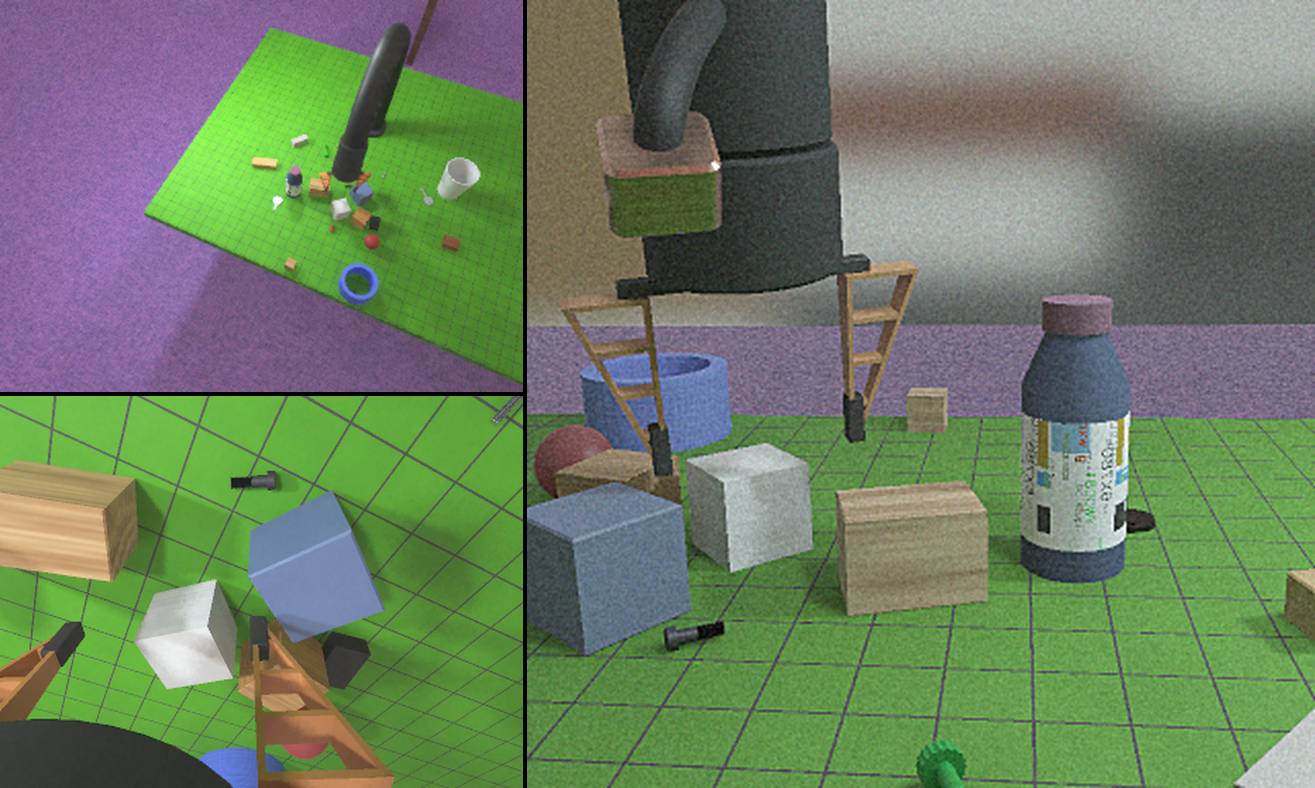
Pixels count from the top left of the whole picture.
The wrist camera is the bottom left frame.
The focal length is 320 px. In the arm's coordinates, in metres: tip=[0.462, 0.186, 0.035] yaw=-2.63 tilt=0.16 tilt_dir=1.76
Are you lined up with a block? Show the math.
Block: at (189, 636)
Where the gripper would land: (189, 560)
Gap right in the image ≈ 0.005 m
Gap up in the image ≈ -0.021 m
Image right, in the arm's axes = (cos(yaw), sin(yaw)) = (cos(-2.63), sin(-2.63)) = (-0.872, -0.490)
Image up, in the arm's axes = (-sin(yaw), cos(yaw)) = (0.490, -0.872)
Move = gap right × image right + gap up × image up = 0.005 × (-0.872, -0.490) + (-0.021) × (0.490, -0.872) = (-0.015, 0.016) m
Target = tip + move = (0.462, 0.186) + (-0.015, 0.016) = (0.447, 0.202) m
Distance to move = √((-0.015)² + 0.016²) = 0.022 m
Lined up (within 0.02 m)? 0.022 ≥ 0.02, so no
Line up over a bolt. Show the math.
Bolt: at (255, 480)
Where the gripper would land: (189, 560)
Gap right in the image ≈ 0.040 m
Gap up in the image ≈ 0.050 m
Image right, in the arm's axes = (cos(yaw), sin(yaw)) = (cos(-2.63), sin(-2.63)) = (-0.872, -0.490)
Image up, in the arm's axes = (-sin(yaw), cos(yaw)) = (0.490, -0.872)
Move = gap right × image right + gap up × image up = 0.040 × (-0.872, -0.490) + 0.050 × (0.490, -0.872) = (-0.010, -0.063) m
Target = tip + move = (0.462, 0.186) + (-0.010, -0.063) = (0.452, 0.123) m
Distance to move = √((-0.010)² + (-0.063)²) = 0.064 m
Lined up before moving (within 0.02 m)? 0.064 ≥ 0.02, so no
